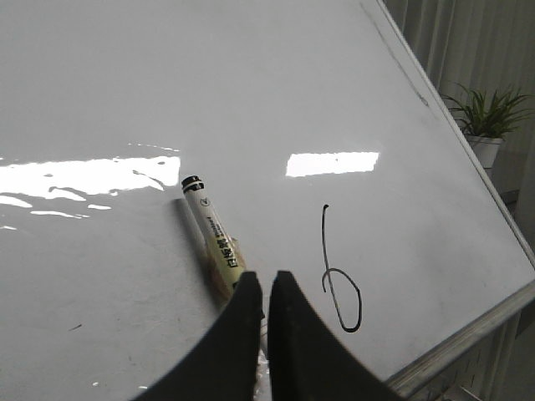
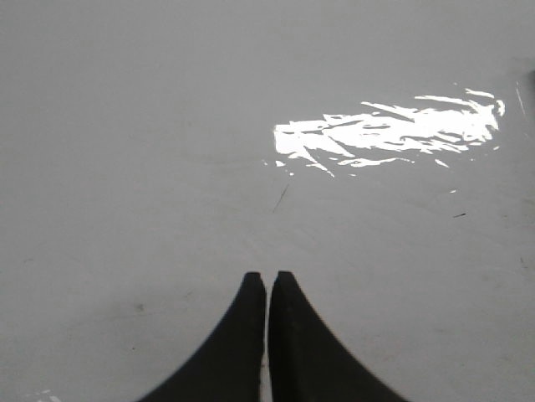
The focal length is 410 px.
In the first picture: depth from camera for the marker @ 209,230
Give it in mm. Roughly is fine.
276
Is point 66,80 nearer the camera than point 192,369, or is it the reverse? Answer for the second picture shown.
point 192,369
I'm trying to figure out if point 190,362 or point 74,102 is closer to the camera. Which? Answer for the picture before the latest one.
point 190,362
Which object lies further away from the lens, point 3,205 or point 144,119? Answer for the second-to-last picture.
point 144,119
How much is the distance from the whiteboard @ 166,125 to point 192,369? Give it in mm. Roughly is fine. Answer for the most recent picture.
182
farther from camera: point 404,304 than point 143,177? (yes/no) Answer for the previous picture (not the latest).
Yes
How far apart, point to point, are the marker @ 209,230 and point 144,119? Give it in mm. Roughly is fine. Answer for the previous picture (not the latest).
105
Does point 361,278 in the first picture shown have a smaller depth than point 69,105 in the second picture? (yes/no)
No
